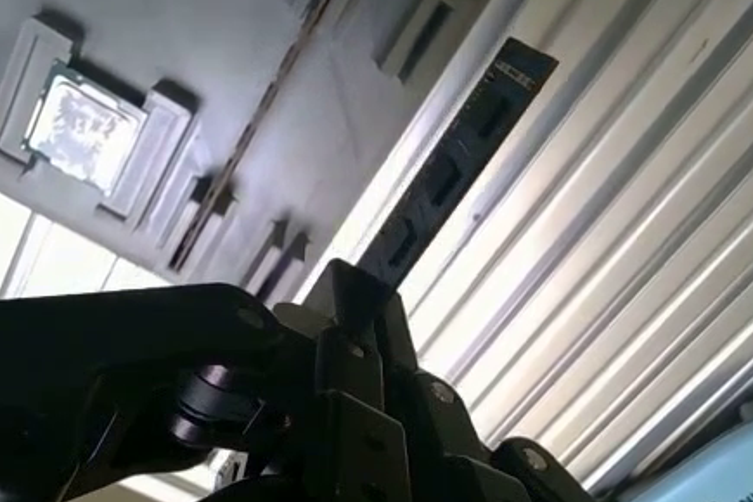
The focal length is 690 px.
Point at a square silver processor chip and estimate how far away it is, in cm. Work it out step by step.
Pixel: (83, 130)
Opposite edges: (39, 106), (130, 155)
Span in pixels = sqrt((130 - 39)^2 + (155 - 106)^2) = 103 px
Actual span ≈ 3.7 cm
Distance = focal length * actual span / span in pixels = 690 * 3.7 / 103 = 24.8 cm
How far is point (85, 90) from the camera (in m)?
0.248
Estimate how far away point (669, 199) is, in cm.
28.5
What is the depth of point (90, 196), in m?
0.273
